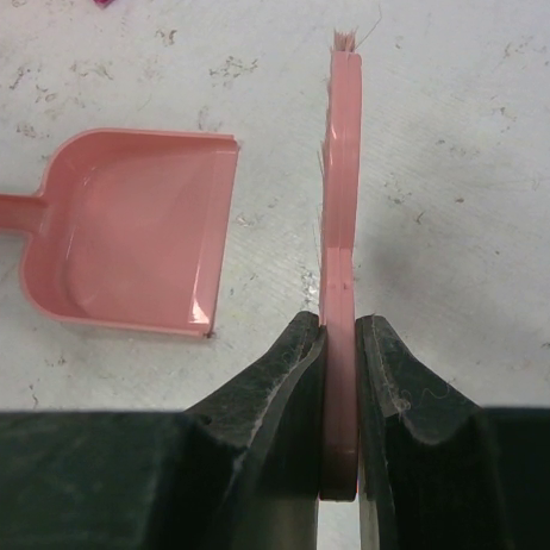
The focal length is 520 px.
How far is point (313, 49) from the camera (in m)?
0.393
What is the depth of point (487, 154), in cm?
34.8
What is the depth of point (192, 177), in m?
0.373
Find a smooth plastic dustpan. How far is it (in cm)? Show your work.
Position in the image: (120, 222)
Edges: (61, 319), (79, 134)
Apparent size = sqrt((79 - 61)^2 + (319 - 134)^2) = 186 px
True size: about 13.3 cm
Distance = focal length * true size / apparent size = 520 * 13.3 / 186 = 37.2 cm
